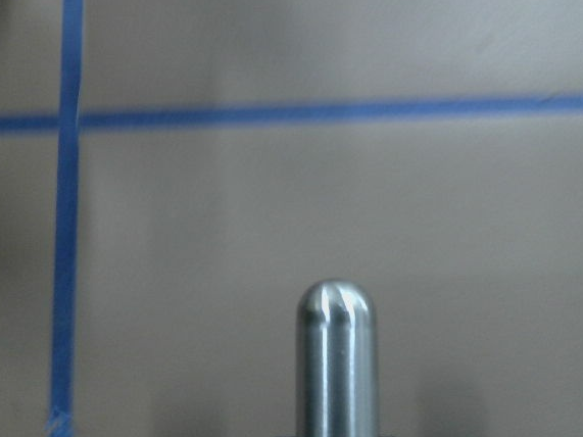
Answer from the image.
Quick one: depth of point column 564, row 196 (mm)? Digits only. 228
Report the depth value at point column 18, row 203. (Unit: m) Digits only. 0.219
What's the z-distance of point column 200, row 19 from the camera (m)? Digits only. 0.233
